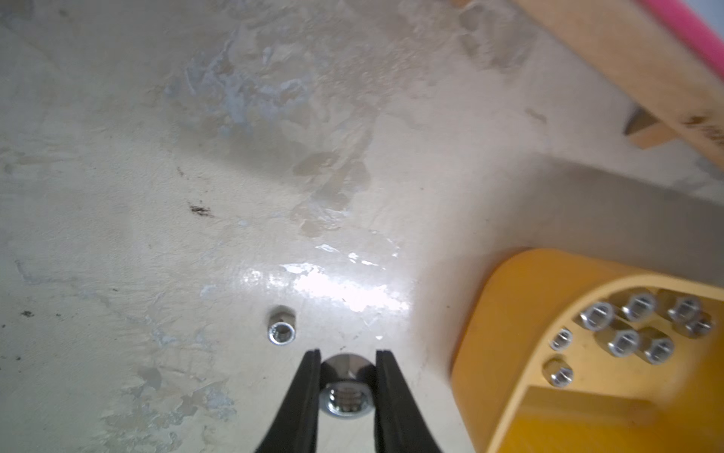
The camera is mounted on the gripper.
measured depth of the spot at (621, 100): 164 millimeters
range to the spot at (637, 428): 239 millimeters
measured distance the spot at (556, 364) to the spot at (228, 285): 265 millimeters
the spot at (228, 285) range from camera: 170 millimeters
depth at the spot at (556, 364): 209 millimeters
